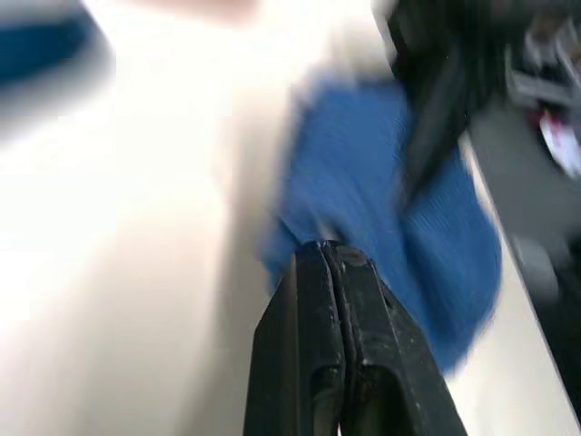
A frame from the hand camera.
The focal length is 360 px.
<question>how far apart point (203, 219) and point (467, 335)
Give it in cm.</question>
<answer>About 11.7 cm.</answer>
<question>Please tell me the depth of point (467, 335) as seen from the camera. Give it in cm.</question>
<answer>About 12.0 cm.</answer>
<question>What's the distance to point (443, 269) from the camera position in cm?</question>
<answer>About 12.2 cm.</answer>
